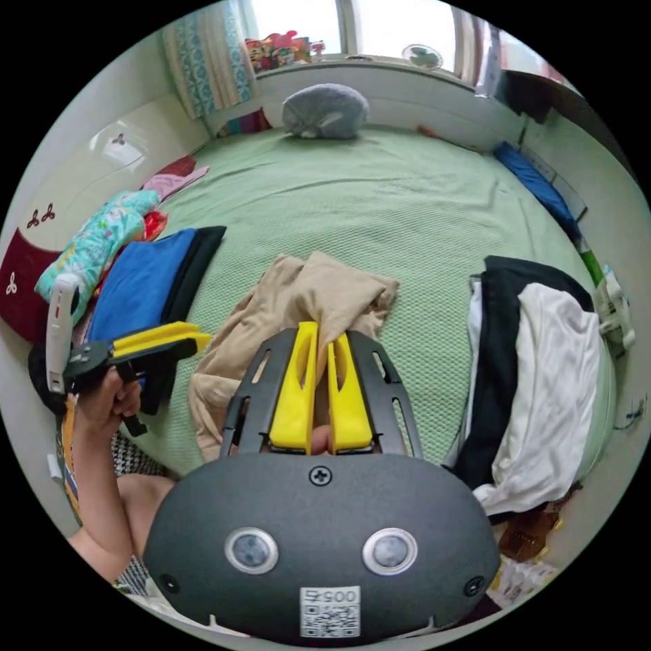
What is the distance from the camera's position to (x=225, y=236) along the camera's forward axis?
40.7 cm

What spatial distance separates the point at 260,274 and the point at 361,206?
288 mm

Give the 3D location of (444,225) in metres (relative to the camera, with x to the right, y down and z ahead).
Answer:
(0.280, -0.238, 0.366)

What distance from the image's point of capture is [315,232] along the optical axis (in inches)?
14.84

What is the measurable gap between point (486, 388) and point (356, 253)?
0.315m

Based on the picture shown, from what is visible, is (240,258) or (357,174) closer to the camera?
(240,258)

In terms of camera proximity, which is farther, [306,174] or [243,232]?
[306,174]

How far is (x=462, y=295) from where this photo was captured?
28.9 centimetres

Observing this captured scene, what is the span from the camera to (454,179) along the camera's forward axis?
1.569 ft

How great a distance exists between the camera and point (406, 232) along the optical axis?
0.363 meters

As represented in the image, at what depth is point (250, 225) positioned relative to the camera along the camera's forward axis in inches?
16.32

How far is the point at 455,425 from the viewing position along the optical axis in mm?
219

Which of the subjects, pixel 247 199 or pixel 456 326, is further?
pixel 247 199

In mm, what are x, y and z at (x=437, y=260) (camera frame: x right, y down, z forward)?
(220, -130, 328)

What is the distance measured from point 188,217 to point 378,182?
634 millimetres

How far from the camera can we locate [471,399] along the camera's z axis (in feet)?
0.696

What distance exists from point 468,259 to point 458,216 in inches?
6.34
